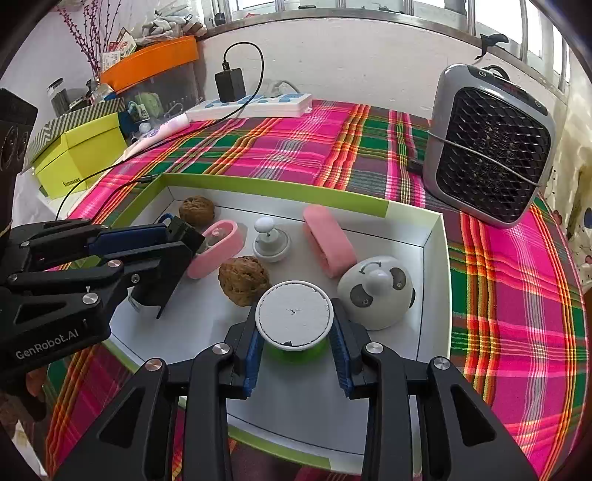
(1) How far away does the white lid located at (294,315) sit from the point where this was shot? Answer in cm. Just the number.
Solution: 9.4
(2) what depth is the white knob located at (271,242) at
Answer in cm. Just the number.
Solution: 14.1
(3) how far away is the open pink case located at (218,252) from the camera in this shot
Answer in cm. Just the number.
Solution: 14.8
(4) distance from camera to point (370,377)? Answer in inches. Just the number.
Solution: 2.7
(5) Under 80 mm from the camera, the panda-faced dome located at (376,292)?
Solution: No.
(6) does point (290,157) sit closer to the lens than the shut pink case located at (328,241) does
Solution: No.
